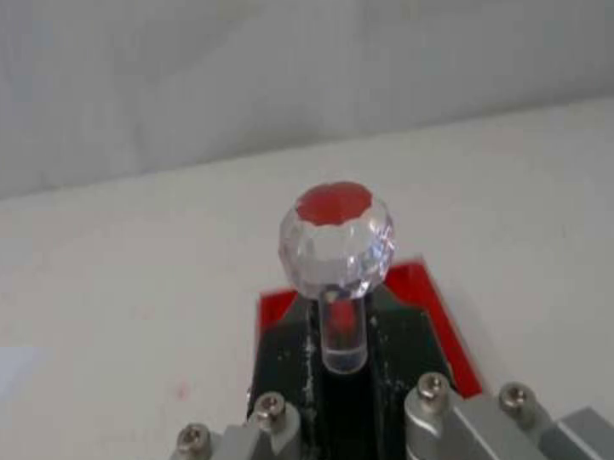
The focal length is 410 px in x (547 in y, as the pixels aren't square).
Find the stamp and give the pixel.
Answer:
(337,258)

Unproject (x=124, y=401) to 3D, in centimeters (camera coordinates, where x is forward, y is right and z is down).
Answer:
(22.0, -9.7, 6.9)

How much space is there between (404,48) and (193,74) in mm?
199

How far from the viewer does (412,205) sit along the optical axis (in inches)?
12.17

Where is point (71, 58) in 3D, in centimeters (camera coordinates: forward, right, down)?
(40.0, -22.2, -12.2)

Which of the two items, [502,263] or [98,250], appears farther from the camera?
[98,250]

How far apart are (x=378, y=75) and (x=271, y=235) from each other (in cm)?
16.7

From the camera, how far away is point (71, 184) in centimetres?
45.0

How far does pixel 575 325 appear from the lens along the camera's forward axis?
0.204 metres

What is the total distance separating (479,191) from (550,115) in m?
0.157

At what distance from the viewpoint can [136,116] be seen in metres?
0.419

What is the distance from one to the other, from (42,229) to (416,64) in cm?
36.6

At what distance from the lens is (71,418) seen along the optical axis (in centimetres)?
21.7

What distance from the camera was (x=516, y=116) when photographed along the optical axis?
0.406 meters

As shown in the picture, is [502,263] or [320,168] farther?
[320,168]

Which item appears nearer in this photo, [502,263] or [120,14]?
[502,263]

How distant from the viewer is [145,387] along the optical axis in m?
0.225

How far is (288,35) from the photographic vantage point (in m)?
0.382
